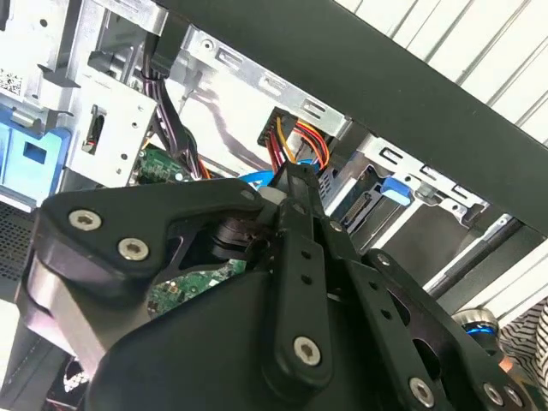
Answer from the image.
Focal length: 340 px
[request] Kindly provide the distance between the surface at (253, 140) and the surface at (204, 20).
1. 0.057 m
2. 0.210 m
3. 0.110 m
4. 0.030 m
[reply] 2. 0.210 m
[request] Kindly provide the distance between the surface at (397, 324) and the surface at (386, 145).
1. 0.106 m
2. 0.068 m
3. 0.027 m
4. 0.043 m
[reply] 1. 0.106 m
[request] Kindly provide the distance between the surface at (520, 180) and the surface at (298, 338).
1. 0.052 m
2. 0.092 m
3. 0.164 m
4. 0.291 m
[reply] 3. 0.164 m
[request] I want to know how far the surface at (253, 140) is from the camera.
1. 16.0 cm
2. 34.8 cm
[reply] 2. 34.8 cm
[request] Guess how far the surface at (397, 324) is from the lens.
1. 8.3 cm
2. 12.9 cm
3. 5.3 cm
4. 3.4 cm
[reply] 1. 8.3 cm
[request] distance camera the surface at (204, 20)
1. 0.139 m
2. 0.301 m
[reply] 1. 0.139 m
